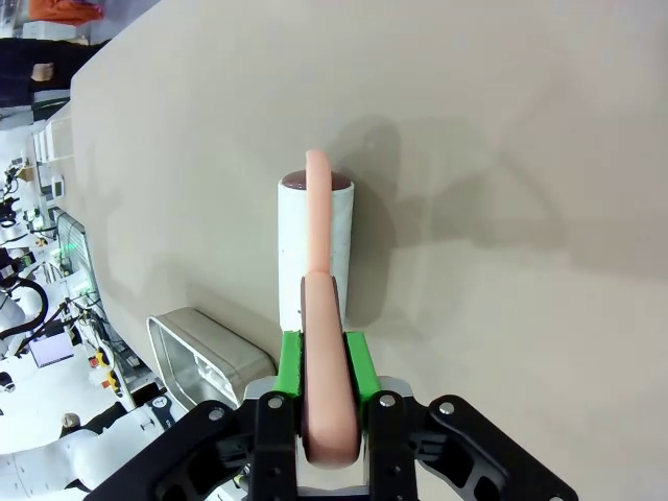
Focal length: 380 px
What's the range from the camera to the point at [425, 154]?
about 19.4 cm
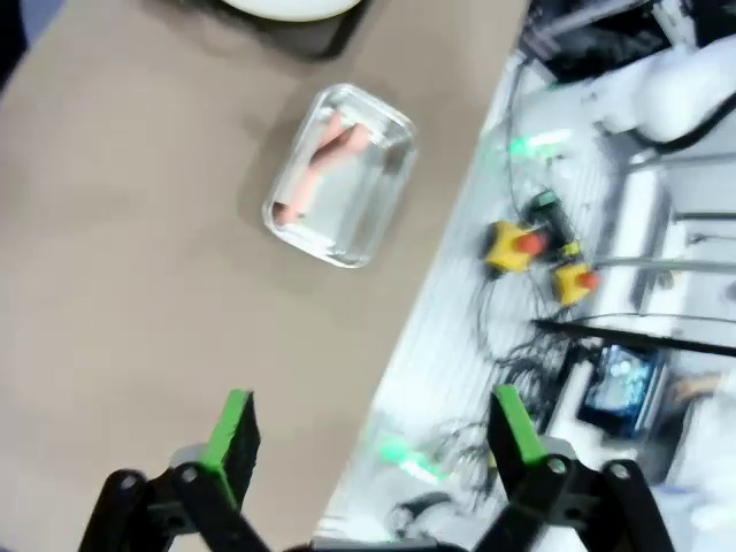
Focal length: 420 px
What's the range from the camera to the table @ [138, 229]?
about 39.2 cm
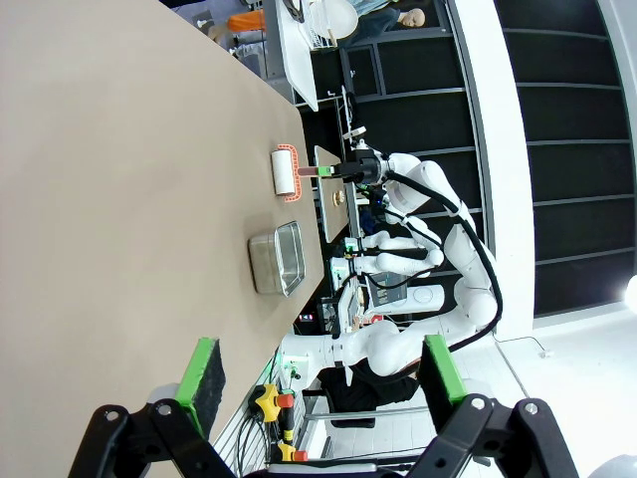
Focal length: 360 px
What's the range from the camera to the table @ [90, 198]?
about 27.1 cm
